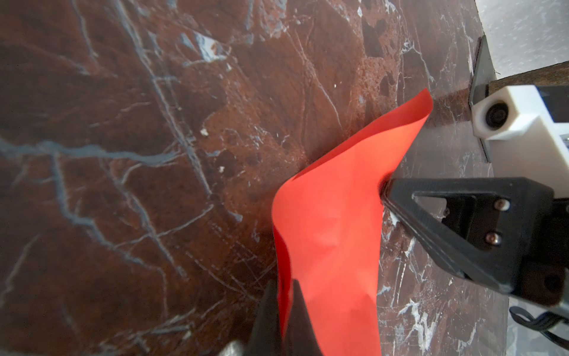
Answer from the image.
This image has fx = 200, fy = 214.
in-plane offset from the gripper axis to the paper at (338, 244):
Right 3.3 cm; up 0.1 cm.
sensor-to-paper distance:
11.9 cm.
